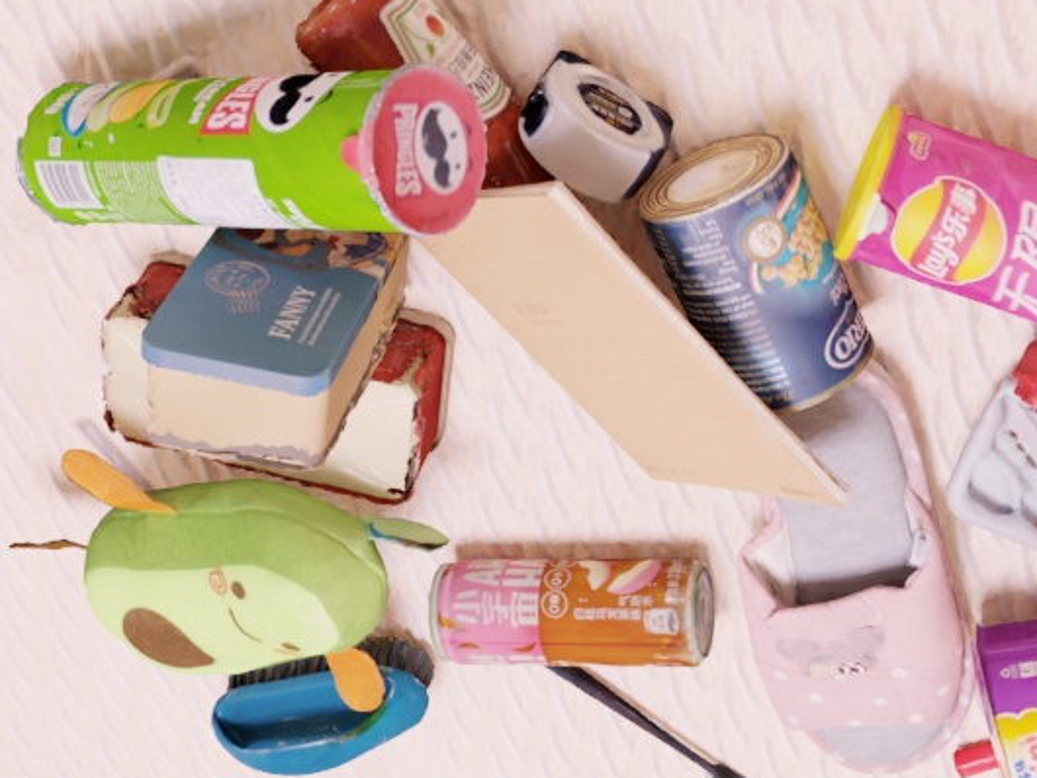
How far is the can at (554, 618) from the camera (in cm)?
96.7
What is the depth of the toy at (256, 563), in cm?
94.8
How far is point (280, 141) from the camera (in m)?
0.76
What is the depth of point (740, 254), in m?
0.78
